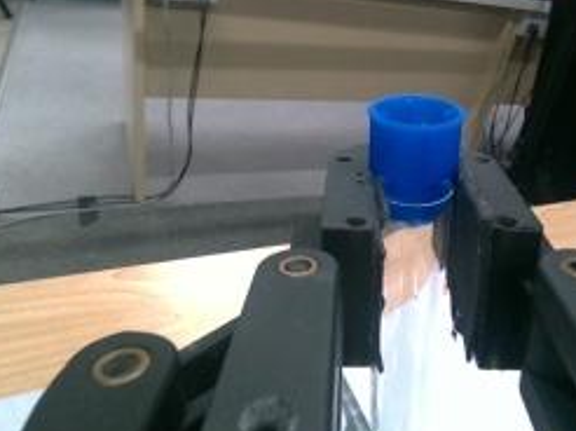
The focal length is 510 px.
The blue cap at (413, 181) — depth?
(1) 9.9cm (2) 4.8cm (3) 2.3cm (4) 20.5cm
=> (1) 9.9cm
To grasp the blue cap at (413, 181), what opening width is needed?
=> 1.7cm.
